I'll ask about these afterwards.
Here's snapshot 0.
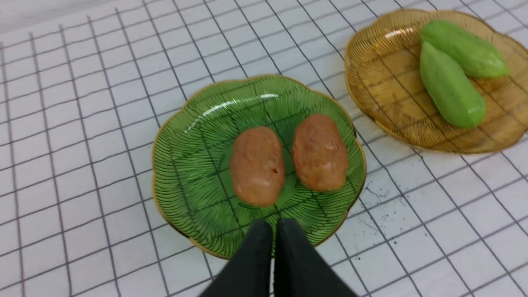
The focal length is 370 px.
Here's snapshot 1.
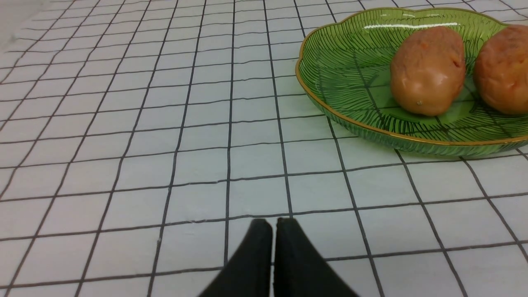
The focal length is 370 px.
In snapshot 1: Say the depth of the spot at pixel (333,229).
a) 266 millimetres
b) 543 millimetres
a
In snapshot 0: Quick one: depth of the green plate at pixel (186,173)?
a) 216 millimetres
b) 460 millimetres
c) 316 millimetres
b
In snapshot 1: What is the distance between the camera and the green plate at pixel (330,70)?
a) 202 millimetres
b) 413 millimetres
b
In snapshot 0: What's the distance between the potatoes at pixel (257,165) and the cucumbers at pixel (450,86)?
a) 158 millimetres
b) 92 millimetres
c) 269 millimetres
c
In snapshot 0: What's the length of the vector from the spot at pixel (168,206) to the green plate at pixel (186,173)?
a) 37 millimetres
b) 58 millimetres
b
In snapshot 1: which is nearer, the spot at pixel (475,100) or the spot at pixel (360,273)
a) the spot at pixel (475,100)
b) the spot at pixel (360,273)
b
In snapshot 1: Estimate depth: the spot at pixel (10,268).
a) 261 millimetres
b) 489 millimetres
a
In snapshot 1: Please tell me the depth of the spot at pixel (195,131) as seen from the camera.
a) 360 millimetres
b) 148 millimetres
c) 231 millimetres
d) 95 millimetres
a
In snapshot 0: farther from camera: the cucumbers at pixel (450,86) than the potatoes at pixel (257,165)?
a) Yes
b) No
a
